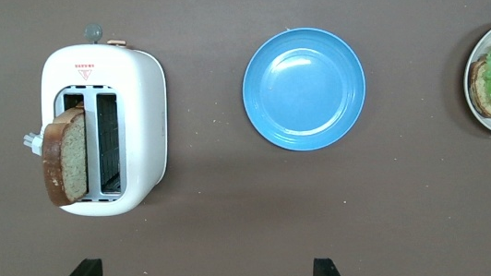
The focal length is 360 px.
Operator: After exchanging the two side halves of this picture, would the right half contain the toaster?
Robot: Yes
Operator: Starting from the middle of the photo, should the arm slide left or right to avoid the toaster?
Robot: Right
